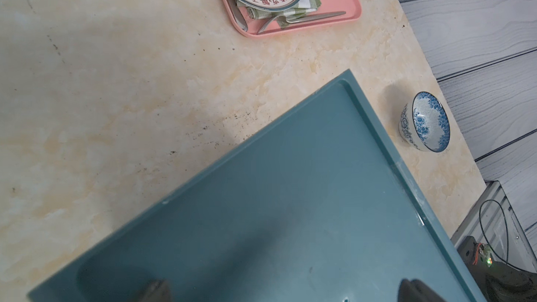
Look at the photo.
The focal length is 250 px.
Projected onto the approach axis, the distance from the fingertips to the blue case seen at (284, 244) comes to 27mm.
